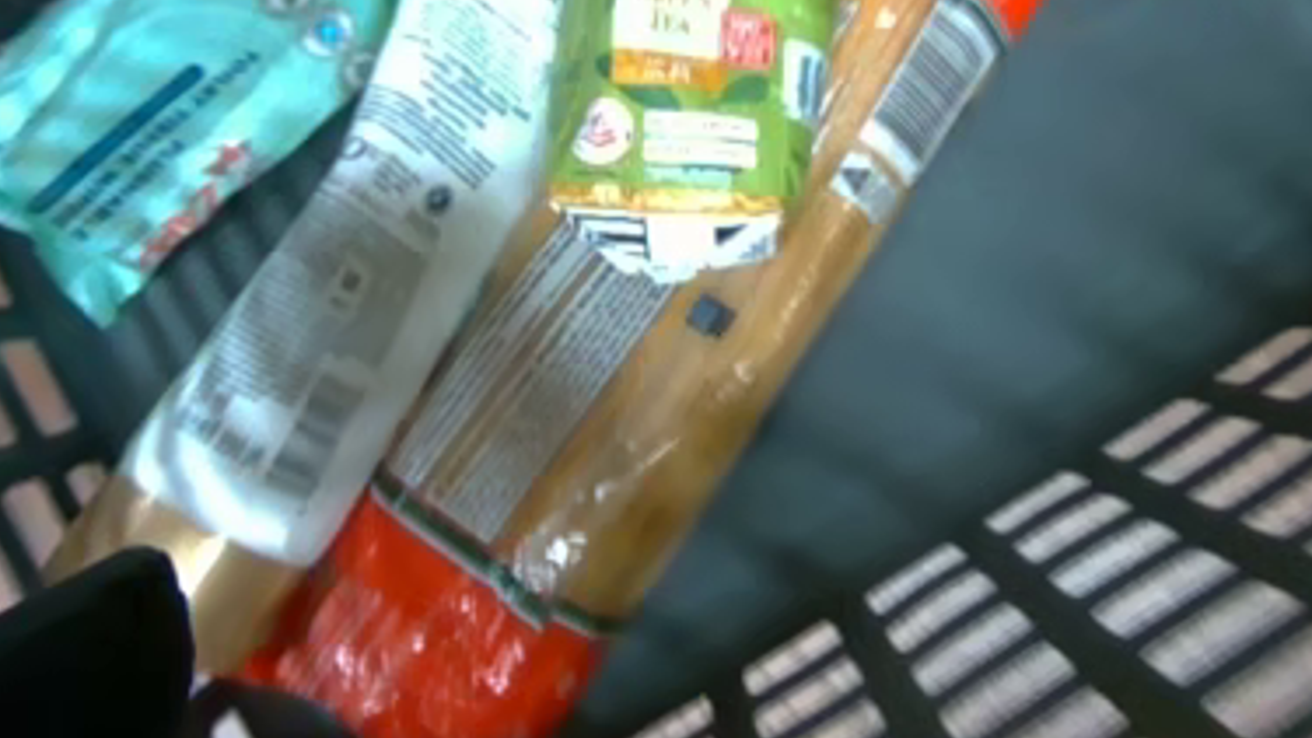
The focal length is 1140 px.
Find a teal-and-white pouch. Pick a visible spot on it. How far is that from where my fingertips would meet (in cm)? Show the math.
Where the fingertips would meet: pixel (747, 614), depth ≈ 9.5 cm
Teal-and-white pouch: pixel (201, 54), depth ≈ 26.4 cm
Ahead = object depth − fingertip depth = 26.4 − 9.5 = 16.9 cm
Right of the fingertips ≈ -12.9 cm
Down from the fingertips ≈ -7.1 cm
Straight-line distance = √(ahead² + right² + down²) = √(16.9² + (-12.9)² + (-7.1)²) = 22.4 cm
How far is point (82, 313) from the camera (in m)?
0.294
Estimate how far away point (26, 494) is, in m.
0.254
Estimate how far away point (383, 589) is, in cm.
25.3
